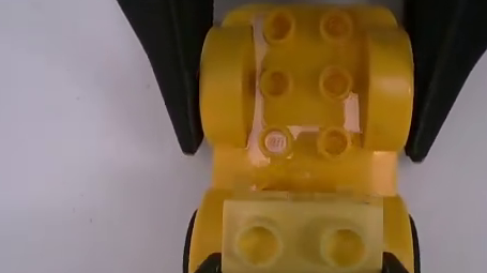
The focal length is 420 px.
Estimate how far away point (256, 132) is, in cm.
11.3
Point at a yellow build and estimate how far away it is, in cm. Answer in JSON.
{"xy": [307, 85], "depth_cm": 11.0}
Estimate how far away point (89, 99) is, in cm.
13.8
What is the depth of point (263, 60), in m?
0.11
